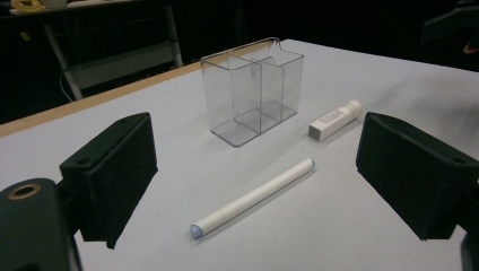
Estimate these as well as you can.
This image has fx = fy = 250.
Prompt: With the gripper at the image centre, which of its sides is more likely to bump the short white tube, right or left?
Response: right

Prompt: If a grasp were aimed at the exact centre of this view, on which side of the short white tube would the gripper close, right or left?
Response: left

